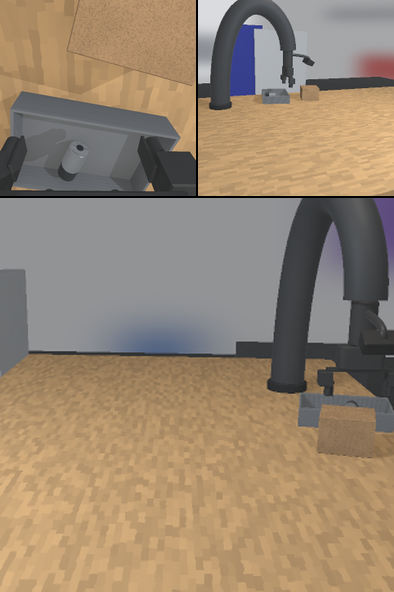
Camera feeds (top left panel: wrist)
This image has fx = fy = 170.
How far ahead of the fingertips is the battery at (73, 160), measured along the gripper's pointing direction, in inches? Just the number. 1.4
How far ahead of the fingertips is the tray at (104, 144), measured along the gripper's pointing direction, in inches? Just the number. 2.4
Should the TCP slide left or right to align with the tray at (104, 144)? right
